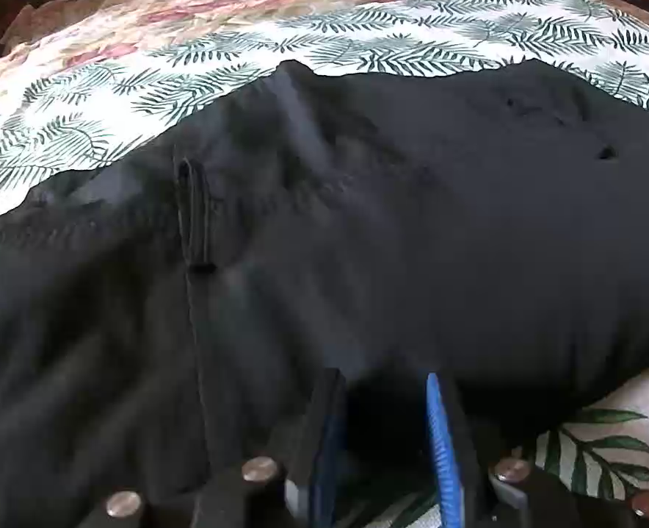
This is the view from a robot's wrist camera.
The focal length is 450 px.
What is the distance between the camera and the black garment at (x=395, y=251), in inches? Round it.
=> 6
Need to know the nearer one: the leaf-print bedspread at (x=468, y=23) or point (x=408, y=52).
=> point (x=408, y=52)
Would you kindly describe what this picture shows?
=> A black garment lies spread out on white fabric with a green leaf print, with a gripper's dark jaws and blue pads visible at the bottom edge.
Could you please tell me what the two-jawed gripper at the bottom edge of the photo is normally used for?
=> Grasping and holding objects.
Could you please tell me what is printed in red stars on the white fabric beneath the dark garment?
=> The white fabric has a print of green leaves, not red stars.
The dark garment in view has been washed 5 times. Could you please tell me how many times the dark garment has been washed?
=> The dark garment has been washed 5 times.
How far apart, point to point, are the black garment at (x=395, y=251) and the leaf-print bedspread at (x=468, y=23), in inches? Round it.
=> 22
